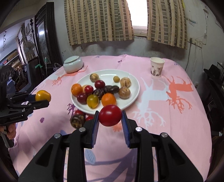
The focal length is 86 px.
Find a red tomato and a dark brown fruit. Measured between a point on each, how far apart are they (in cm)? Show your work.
Red tomato: at (110, 115), depth: about 10.6 cm
Dark brown fruit: at (77, 121), depth: about 21.1 cm
Offset in the image plane: about 10.3 cm
Depth offset = 21.1 - 10.6 = 10.5 cm
Distance = sqrt(offset in the image plane^2 + depth offset^2) = sqrt(10.3^2 + 10.5^2) = 14.7 cm
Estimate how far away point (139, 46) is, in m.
0.885
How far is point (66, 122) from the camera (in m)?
0.244
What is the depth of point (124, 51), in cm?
99.3
